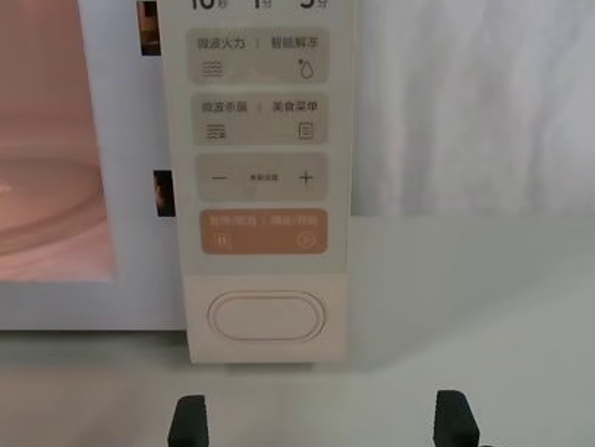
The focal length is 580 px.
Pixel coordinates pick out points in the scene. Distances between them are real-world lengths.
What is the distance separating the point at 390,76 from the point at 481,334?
0.917ft

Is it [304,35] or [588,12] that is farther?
[588,12]

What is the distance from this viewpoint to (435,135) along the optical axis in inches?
21.94

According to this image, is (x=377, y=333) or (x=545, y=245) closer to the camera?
(x=377, y=333)

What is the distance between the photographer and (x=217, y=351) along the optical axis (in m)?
0.295

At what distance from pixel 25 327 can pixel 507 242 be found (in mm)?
351

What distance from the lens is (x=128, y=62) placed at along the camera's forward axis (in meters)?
0.238

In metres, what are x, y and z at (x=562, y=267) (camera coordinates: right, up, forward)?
(0.194, -0.032, 0.424)

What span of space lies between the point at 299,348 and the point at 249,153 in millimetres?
106

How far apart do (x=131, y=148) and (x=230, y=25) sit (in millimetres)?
69

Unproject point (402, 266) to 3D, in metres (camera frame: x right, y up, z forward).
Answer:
(0.077, -0.031, 0.425)

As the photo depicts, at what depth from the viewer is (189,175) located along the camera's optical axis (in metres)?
0.257

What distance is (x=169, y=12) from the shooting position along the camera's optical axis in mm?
230

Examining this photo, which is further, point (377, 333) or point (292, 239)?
point (377, 333)

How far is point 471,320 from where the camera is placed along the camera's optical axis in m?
0.359

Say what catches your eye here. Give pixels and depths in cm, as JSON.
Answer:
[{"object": "large cream rounded button", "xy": [263, 317], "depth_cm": 28.6}]

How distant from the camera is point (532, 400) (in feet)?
0.963

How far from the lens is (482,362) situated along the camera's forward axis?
1.054 ft
